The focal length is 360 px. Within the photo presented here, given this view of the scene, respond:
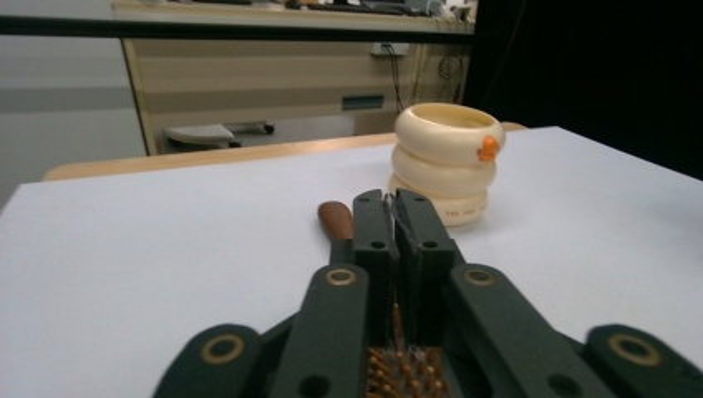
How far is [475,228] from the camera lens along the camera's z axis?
359 mm

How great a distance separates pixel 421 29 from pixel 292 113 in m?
0.659

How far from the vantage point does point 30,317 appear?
228mm

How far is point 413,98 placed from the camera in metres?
1.750

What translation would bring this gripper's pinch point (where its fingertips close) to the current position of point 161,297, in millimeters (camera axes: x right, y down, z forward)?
(-143, 61, 137)

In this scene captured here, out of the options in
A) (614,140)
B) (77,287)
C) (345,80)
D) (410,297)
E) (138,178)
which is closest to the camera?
(410,297)

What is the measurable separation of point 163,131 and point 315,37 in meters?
1.180

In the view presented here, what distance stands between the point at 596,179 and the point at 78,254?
0.584 m

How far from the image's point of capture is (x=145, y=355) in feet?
0.689

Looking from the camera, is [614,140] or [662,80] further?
[614,140]

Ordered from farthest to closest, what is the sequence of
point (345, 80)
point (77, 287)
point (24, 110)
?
point (345, 80)
point (24, 110)
point (77, 287)

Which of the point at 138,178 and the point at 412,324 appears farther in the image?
the point at 138,178

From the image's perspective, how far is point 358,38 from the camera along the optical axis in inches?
46.51

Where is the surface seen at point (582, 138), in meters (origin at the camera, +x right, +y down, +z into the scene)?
(0.409, -0.108, 0.635)

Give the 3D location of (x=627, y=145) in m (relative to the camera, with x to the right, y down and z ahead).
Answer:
(0.980, -0.193, 1.272)

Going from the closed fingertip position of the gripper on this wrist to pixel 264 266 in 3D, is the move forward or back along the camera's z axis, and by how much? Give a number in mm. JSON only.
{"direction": "forward", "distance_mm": 173}

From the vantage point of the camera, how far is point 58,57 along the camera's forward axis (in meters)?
1.108

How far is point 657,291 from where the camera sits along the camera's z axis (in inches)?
11.55

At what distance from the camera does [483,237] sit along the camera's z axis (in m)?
0.344

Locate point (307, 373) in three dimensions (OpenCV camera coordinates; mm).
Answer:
(-6, 24, 49)

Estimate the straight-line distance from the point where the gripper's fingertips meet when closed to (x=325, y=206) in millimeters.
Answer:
227

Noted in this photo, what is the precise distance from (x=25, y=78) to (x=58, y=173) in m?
0.981

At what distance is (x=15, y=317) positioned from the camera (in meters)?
0.227

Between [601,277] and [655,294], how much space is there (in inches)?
1.52

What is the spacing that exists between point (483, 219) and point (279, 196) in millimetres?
215

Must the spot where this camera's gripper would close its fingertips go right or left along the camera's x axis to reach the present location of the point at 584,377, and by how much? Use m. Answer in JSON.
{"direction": "right", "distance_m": 0.021}
